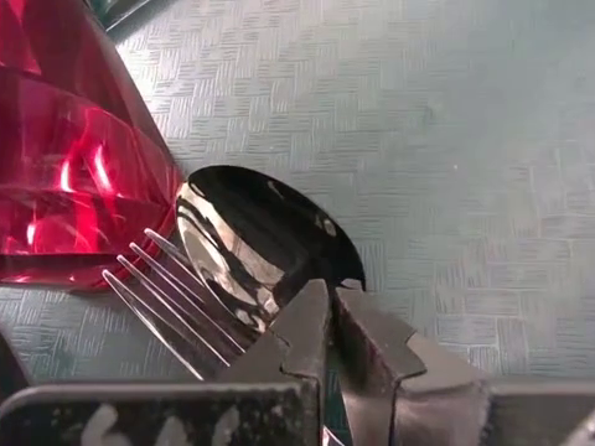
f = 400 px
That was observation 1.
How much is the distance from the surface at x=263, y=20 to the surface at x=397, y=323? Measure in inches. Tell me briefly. approx 6.2 inches
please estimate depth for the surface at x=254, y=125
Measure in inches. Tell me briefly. 6.5 inches from the camera.
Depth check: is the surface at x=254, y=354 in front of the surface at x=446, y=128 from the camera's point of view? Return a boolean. True
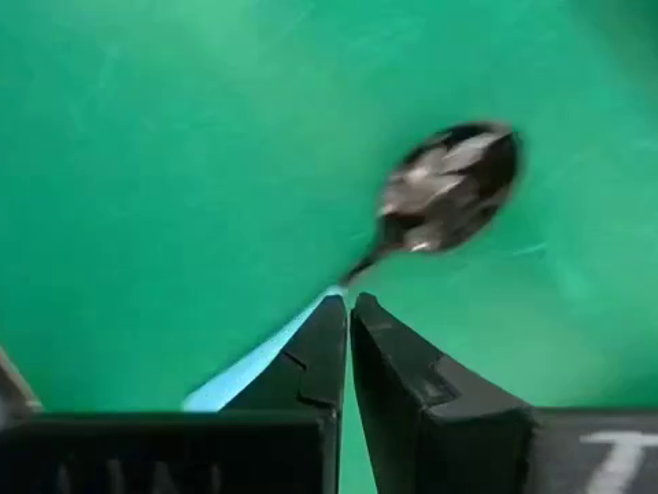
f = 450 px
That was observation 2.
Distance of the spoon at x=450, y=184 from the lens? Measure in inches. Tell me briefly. Roughly 6.9 inches.
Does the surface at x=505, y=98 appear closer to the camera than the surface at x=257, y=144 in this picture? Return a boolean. True
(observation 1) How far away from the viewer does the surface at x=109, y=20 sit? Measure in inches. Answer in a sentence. I'd estimate 7.4 inches.
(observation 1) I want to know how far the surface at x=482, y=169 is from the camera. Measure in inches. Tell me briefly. Estimated at 5.9 inches.
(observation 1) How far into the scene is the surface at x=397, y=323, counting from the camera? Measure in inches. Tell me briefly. Looks like 3.1 inches.
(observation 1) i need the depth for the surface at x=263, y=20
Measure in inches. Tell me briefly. Close to 7.3 inches.
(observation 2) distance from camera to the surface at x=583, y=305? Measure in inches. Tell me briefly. Approximately 7.4 inches.
